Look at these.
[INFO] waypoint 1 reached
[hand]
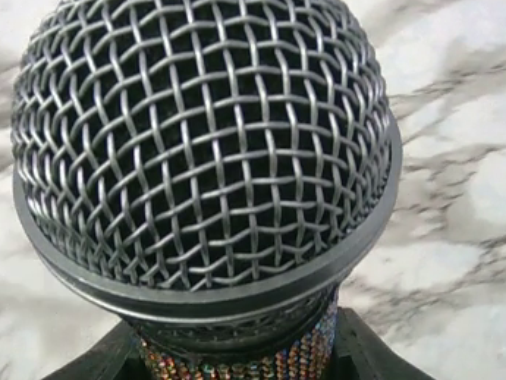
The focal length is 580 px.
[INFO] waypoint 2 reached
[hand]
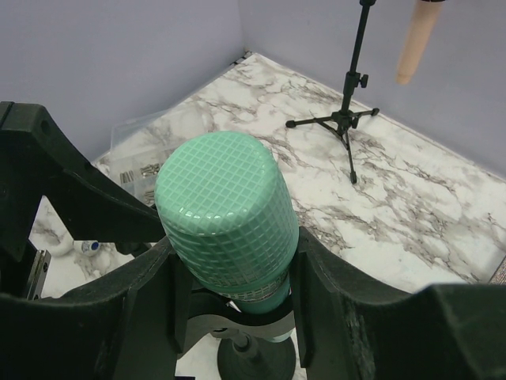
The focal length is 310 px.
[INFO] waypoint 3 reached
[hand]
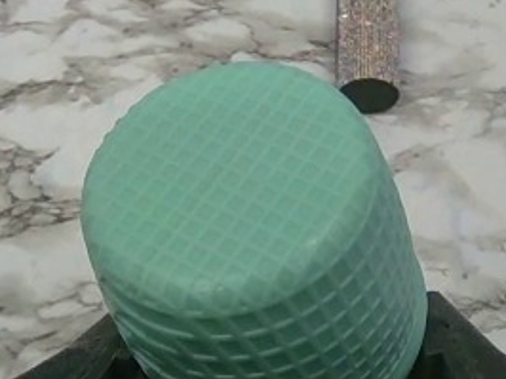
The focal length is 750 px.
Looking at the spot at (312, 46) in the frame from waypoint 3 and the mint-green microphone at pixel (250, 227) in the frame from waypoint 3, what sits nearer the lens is the mint-green microphone at pixel (250, 227) in the frame from waypoint 3.
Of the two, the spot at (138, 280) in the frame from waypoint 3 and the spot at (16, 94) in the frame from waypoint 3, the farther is the spot at (16, 94) in the frame from waypoint 3.
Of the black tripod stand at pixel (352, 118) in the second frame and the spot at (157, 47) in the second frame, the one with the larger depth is the spot at (157, 47) in the second frame.
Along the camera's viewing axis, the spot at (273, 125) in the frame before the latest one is 26.6 inches out.
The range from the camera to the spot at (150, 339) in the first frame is 3.6 inches.
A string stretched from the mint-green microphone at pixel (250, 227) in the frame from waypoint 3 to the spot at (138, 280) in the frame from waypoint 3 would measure 0.5 inches.
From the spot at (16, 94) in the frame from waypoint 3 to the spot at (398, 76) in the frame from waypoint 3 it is 9.7 inches.
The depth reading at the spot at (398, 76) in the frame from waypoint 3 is 17.6 inches.
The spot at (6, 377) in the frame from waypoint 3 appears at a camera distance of 16.2 inches.
